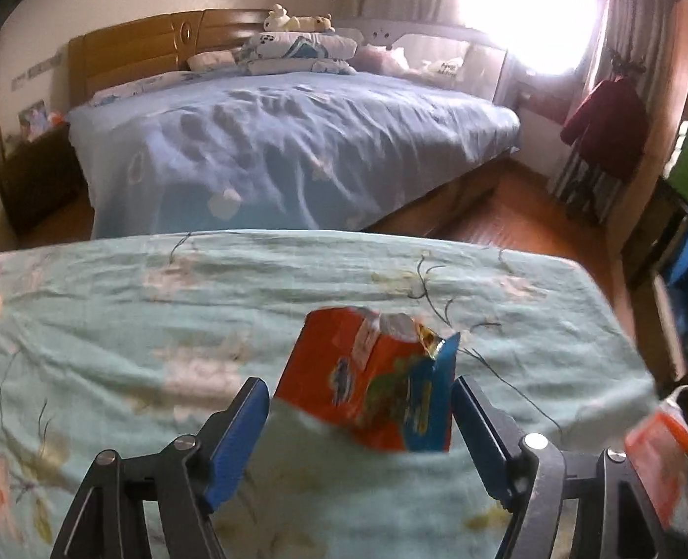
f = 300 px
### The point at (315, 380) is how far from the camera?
10.8 cm

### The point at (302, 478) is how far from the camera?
9.8 cm

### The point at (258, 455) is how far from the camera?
10.3 cm

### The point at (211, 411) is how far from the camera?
11.4 cm

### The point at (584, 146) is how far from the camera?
131.7 cm

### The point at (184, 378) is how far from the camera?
12.4 cm

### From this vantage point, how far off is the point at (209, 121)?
29.3 cm

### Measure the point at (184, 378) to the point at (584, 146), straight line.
215.3 cm

